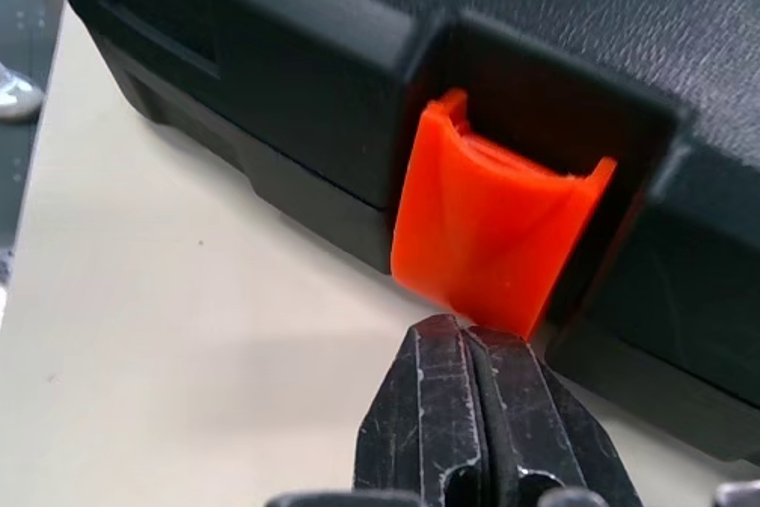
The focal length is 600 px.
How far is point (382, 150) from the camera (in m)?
0.096
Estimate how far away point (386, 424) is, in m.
0.070
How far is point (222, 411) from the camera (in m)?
0.129
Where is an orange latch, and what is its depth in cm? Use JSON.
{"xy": [499, 234], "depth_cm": 8.2}
